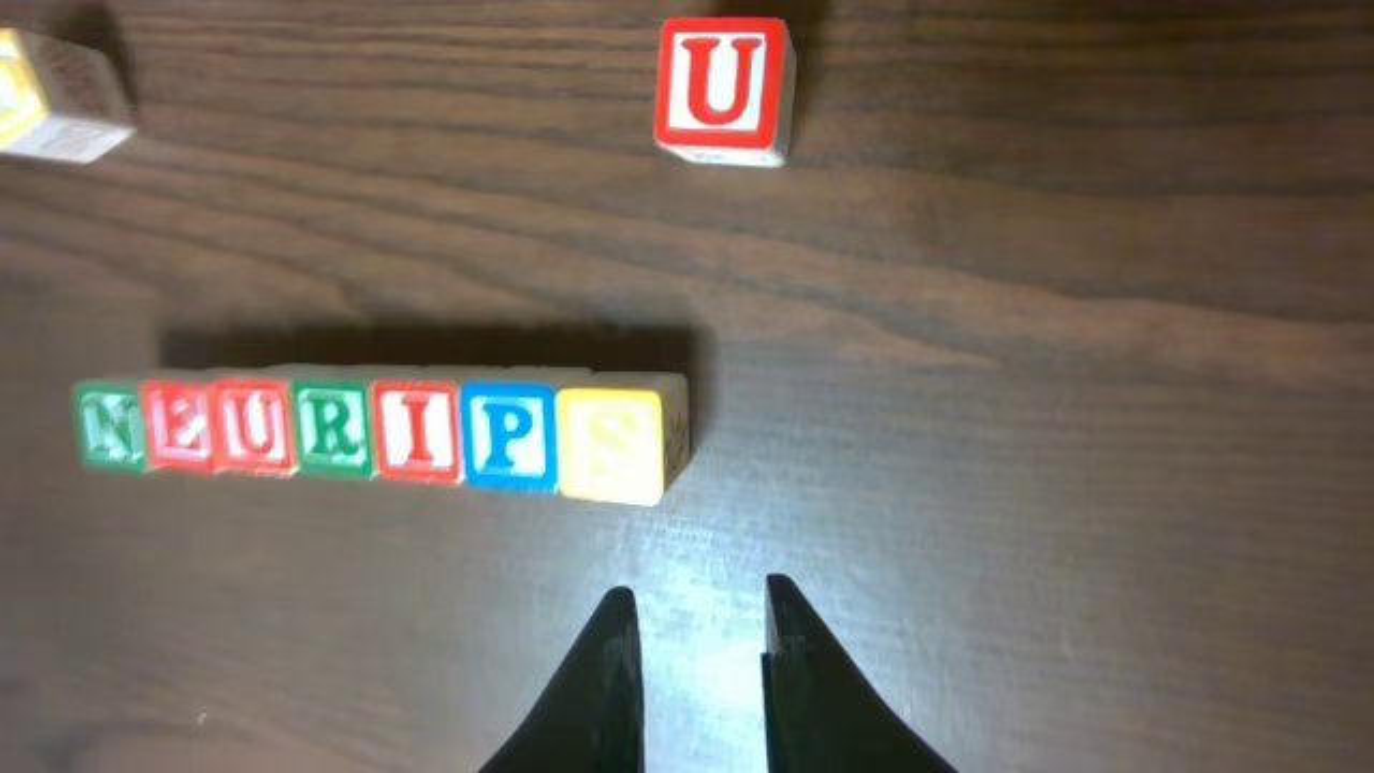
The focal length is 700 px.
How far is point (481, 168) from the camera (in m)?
0.218
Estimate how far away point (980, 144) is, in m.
0.181
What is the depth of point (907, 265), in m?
0.191
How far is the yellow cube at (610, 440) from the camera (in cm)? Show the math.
Actual span ≈ 3.7 cm
Edge pixels: (559, 440), (688, 440)
Span in pixels = 688 - 559 = 129 px
Depth = focal length × actual span / span in pixels = 700 × 3.7 / 129 = 20.1 cm
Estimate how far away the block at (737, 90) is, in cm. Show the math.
Actual span ≈ 3.3 cm
Edge pixels: (657, 86), (792, 94)
Span in pixels = √((792 - 657)² + (94 - 86)²) = 135 px
Depth = focal length × actual span / span in pixels = 700 × 3.3 / 135 = 17.1 cm
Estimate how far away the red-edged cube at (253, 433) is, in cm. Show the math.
Actual span ≈ 3.0 cm
Edge pixels: (253, 381), (253, 473)
Span in pixels = 473 - 381 = 92 px
Depth = focal length × actual span / span in pixels = 700 × 3.0 / 92 = 22.8 cm
